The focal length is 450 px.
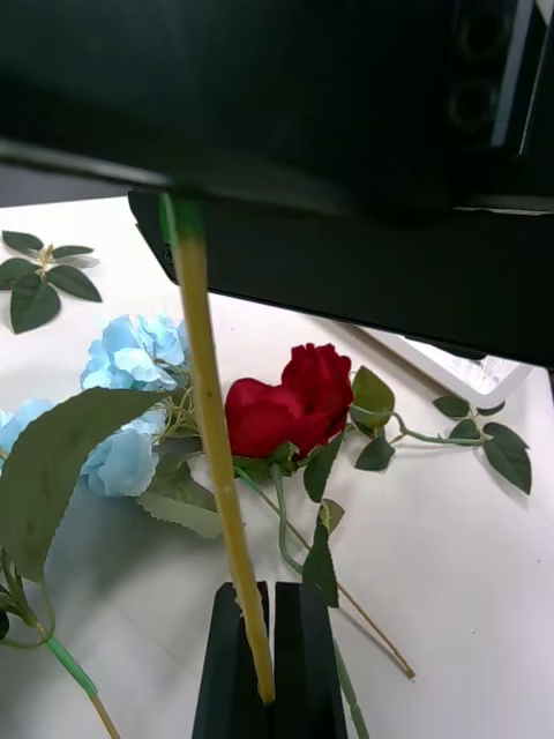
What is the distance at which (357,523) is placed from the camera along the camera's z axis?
0.372 meters

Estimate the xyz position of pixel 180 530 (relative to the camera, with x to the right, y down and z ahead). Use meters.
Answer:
(-0.062, 0.107, 0.301)

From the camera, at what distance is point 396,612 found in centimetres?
32.3

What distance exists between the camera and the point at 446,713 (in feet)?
0.927

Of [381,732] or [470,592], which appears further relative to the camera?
[470,592]

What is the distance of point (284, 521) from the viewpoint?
1.054ft

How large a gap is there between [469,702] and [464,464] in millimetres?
254

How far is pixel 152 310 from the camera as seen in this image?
476 mm

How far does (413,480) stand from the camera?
1.461 feet

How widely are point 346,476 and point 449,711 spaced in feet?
0.593

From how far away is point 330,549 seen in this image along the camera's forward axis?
13.45 inches

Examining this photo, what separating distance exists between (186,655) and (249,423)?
0.148 metres

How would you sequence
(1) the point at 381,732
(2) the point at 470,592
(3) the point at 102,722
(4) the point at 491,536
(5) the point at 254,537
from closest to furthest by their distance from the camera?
(3) the point at 102,722, (1) the point at 381,732, (5) the point at 254,537, (2) the point at 470,592, (4) the point at 491,536

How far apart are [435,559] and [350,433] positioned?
13.8 centimetres

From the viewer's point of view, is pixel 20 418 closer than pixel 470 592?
Yes

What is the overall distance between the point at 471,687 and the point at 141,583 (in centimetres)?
23.3

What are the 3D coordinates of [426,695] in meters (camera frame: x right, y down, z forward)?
(0.097, 0.208, 0.286)

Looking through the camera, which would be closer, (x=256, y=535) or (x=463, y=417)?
(x=256, y=535)

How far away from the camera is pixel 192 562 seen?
0.287 meters

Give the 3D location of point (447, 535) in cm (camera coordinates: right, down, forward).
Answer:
(15.6, 15.0, 40.7)

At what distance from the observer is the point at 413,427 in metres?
0.520

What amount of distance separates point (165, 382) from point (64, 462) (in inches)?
4.23

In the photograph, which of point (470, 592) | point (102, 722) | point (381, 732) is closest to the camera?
point (102, 722)
